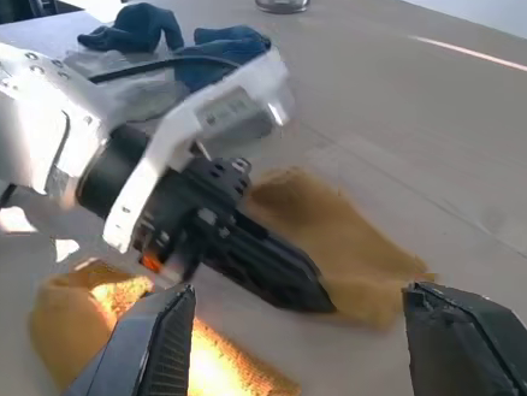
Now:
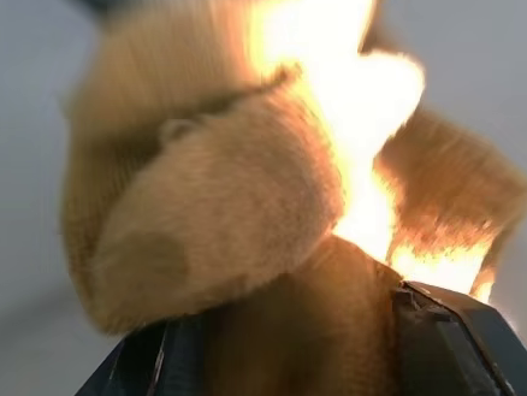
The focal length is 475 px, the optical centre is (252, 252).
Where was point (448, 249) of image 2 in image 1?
out of view
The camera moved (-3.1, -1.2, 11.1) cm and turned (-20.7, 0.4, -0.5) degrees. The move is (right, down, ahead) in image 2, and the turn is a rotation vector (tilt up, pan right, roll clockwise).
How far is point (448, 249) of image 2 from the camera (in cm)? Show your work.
Match in image 1: out of view, so can't triangulate
Depth by eye: about 10.7 cm
